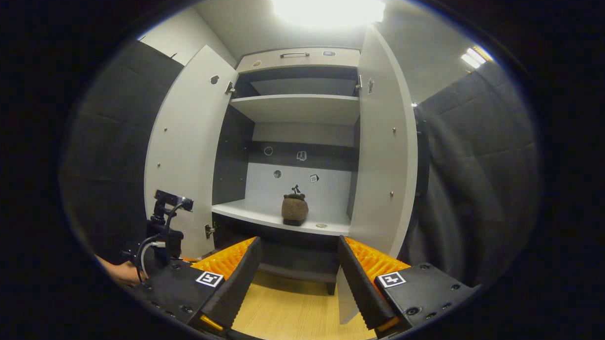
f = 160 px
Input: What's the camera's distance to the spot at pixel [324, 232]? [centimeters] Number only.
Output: 42.3
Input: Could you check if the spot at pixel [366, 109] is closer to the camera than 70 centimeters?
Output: Yes.
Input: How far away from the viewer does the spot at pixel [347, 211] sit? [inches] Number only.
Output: 24.6
